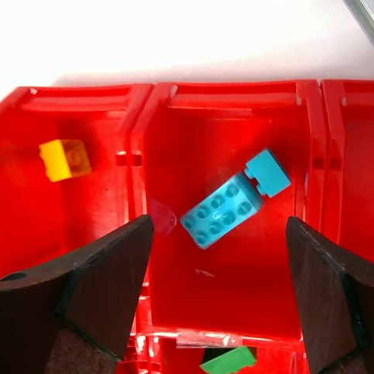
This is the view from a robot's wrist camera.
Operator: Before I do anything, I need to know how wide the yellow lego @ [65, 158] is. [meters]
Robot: 0.03 meters.
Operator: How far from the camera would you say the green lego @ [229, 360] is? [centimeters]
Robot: 27 centimeters.
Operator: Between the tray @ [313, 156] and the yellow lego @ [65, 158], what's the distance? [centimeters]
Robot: 20 centimeters.
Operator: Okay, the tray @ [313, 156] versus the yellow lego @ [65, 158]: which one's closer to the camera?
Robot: The tray.
